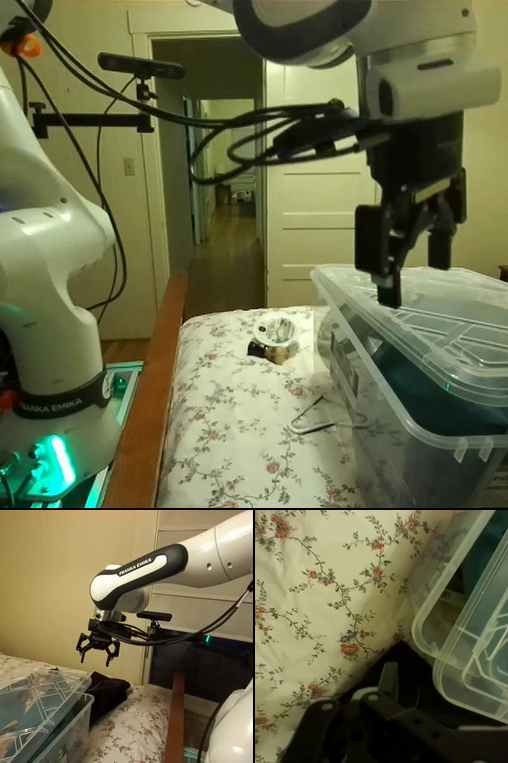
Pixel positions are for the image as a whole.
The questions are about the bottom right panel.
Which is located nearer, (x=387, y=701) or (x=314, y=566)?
(x=387, y=701)

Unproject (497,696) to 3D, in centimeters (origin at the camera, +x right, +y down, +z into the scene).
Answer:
(12.6, 6.6, 26.6)

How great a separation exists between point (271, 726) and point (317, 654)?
0.184 metres

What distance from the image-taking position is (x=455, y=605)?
52.6 centimetres

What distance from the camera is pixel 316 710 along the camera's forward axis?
0.109m

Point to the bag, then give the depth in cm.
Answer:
(411, 665), 50.2 cm

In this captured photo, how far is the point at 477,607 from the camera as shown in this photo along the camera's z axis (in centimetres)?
24.0

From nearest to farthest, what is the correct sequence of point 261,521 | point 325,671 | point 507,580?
point 507,580
point 261,521
point 325,671

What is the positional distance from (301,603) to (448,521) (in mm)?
322

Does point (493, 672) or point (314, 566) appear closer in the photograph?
point (493, 672)

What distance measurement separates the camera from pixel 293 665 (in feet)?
1.826

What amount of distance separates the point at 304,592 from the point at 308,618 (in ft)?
0.161

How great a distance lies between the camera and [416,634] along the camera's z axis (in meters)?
0.309

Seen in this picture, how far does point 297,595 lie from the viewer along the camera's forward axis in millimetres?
515

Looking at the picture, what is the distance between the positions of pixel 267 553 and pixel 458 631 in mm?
393

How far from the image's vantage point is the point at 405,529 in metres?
0.496

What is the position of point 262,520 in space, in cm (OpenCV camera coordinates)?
(-20.2, -19.9, 48.2)

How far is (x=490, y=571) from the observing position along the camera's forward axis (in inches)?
9.17
